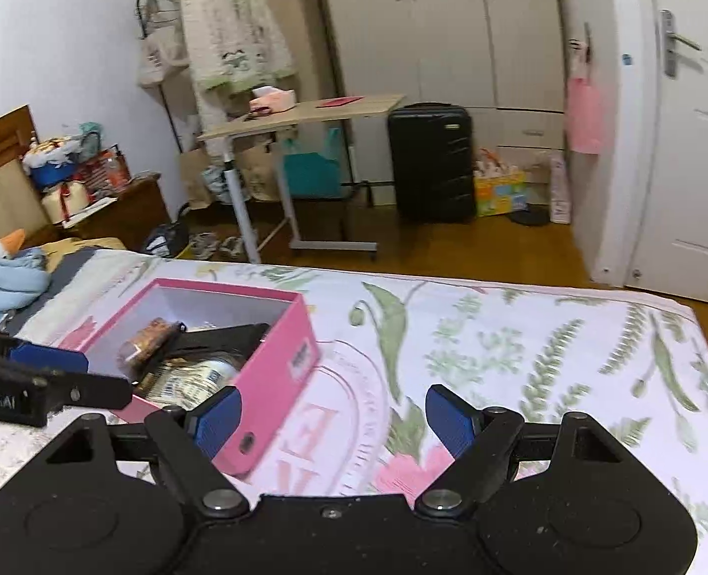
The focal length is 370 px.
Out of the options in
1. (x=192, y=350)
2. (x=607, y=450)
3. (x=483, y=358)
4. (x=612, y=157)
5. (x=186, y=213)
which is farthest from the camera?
(x=186, y=213)

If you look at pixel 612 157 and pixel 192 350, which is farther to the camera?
pixel 612 157

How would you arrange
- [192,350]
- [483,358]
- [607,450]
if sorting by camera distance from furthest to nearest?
[483,358]
[192,350]
[607,450]

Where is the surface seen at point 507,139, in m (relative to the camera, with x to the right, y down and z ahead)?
(0.734, -0.706, 1.568)

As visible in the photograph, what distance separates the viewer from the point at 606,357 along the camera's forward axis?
0.40m

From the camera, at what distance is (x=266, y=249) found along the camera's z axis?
141.9 cm

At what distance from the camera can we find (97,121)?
4.319ft

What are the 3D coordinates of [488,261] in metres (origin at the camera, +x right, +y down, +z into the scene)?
(0.530, -0.105, 1.402)

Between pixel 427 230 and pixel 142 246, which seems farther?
pixel 427 230

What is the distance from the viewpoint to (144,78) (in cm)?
147.1

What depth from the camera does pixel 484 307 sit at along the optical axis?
0.53 metres

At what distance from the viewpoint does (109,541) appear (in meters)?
0.04

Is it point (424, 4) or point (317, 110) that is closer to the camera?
point (317, 110)

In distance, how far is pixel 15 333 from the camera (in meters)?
0.67

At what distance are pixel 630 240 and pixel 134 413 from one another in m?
1.45

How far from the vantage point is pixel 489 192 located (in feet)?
5.33

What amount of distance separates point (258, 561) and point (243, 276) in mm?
695

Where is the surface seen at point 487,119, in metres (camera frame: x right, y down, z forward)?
(0.629, -0.787, 1.535)

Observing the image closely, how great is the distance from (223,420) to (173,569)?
76mm

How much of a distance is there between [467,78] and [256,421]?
65.04 inches

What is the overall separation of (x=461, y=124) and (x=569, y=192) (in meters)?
0.61

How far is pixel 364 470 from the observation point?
34.7 centimetres

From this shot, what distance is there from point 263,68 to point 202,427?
5.669ft
